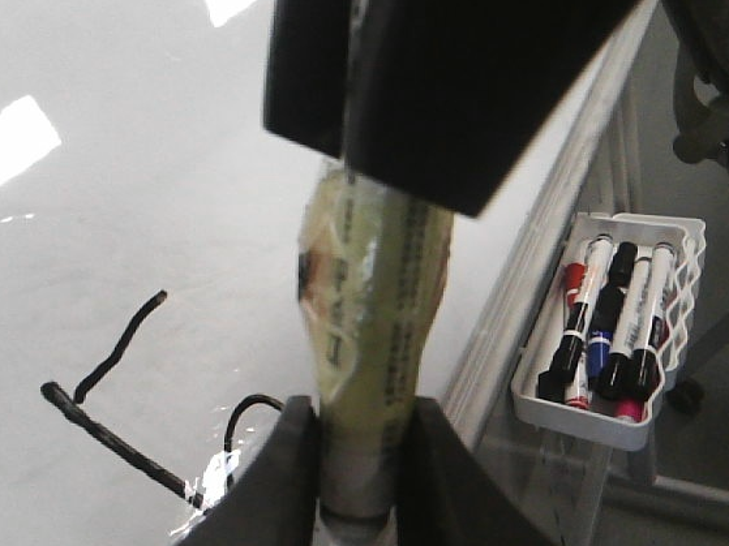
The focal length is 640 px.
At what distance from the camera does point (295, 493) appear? around 82 mm
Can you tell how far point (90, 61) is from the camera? around 237 mm
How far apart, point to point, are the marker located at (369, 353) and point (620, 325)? around 401 mm
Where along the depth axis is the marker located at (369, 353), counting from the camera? around 96 mm
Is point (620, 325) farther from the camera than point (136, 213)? yes
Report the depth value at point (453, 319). around 269 mm
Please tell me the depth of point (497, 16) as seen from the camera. around 68 mm
